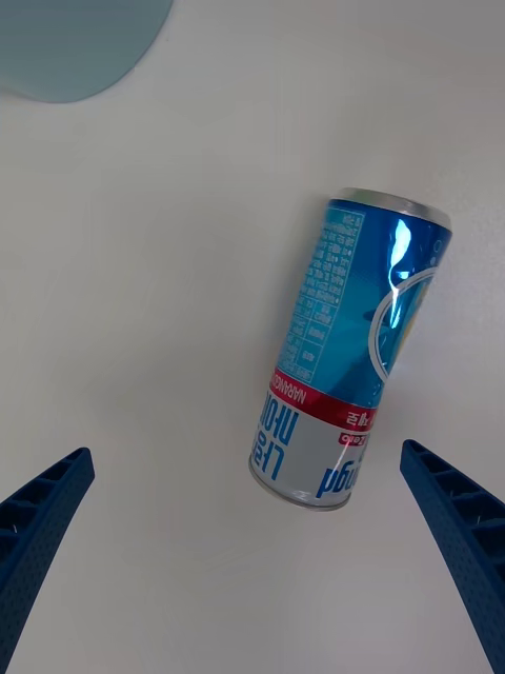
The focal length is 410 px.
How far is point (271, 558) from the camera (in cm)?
24.2
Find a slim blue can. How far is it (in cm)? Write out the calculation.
Position in the image: (351, 363)
Endpoints: (292, 502), (397, 196)
Apparent size = sqrt((397 - 292)^2 + (502 - 196)^2) = 324 px
Actual size: about 13.0 cm
Depth = focal length * actual size / apparent size = 410 * 13.0 / 324 = 16.5 cm
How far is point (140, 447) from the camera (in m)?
0.261
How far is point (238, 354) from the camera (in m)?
0.227
